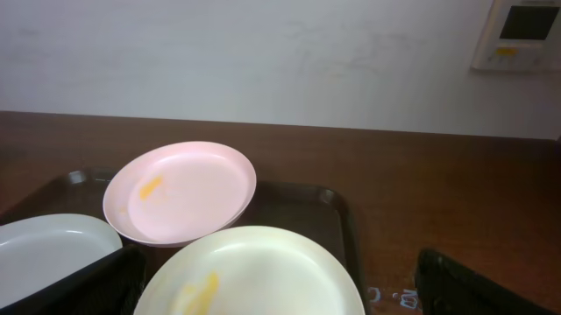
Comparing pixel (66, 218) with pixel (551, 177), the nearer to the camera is pixel (66, 218).
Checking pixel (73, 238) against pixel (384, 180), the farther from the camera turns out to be pixel (384, 180).
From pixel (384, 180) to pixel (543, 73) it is 42.6 centimeters.
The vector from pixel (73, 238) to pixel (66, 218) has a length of 2.4 centimeters.
